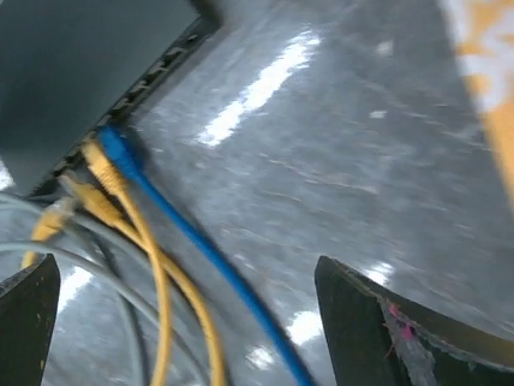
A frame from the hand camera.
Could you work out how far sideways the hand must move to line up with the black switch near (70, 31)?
6.5 centimeters left

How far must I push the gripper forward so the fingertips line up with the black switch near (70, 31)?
about 16.1 centimeters

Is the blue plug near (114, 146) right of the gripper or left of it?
left

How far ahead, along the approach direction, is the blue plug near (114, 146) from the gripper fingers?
about 11.9 centimeters

